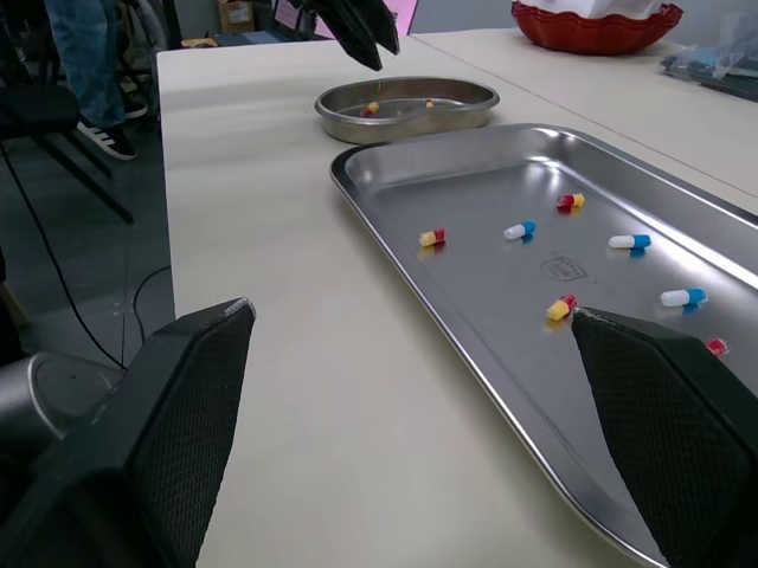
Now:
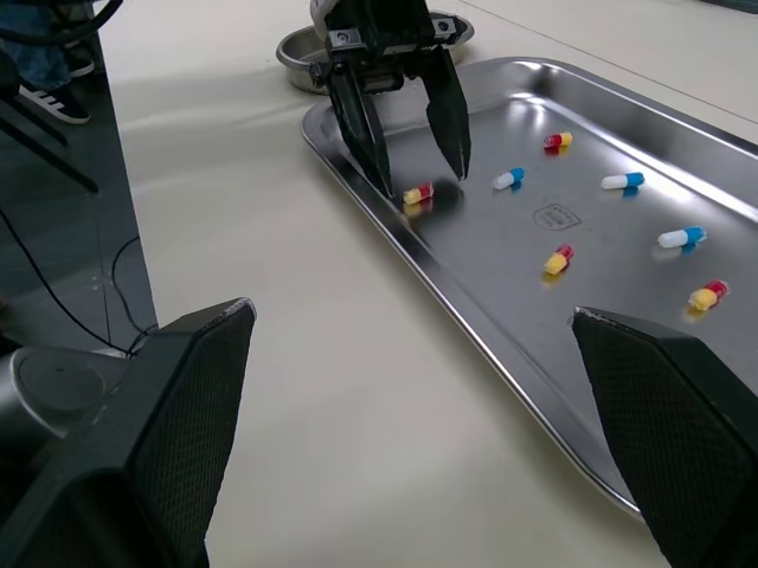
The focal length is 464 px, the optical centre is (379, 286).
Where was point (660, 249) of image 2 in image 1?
[662, 307]
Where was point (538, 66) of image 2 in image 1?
[556, 134]
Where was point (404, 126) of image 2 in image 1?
[426, 176]
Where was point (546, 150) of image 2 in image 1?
[559, 209]
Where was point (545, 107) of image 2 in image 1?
[560, 170]
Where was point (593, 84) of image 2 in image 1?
[607, 152]
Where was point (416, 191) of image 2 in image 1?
[431, 234]
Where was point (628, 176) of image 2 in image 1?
[635, 238]
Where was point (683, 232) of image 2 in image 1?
[685, 292]
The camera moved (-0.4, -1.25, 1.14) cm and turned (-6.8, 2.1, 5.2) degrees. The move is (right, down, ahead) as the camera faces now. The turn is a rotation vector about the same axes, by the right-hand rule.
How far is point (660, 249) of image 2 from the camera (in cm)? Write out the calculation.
Same point in image 1: (662, 307)
Lens distortion: small
Without the rotation = (662, 307) rotated by (6.8, -2.1, -5.2) degrees = (639, 227)
Parallax in y = 227 − 249 = -22 px
Pixels from centre = 227 − 286 = -59 px
Depth = (focal length × move down − pixels from centre × move ahead) ÷ parallax = (464 × (-1.25) − (-59) × 1.14) ÷ (-22) = (-580 − (-67.26)) ÷ (-22) = -512.74 ÷ (-22) = 23.3 cm
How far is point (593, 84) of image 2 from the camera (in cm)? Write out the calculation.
Same point in image 1: (607, 152)
Lens distortion: small
Without the rotation = (607, 152) rotated by (6.8, -2.1, -5.2) degrees = (580, 73)
Parallax in x = 580 − 593 = -13 px
Pixels from centre = 580 − 379 = 201 px
Depth = (focal length × move right − pixels from centre × move ahead) ÷ parallax = (464 × (-0.4) − 201 × 1.14) ÷ (-13) = (-185.6 − 229.14) ÷ (-13) = -414.74 ÷ (-13) = 31.9 cm
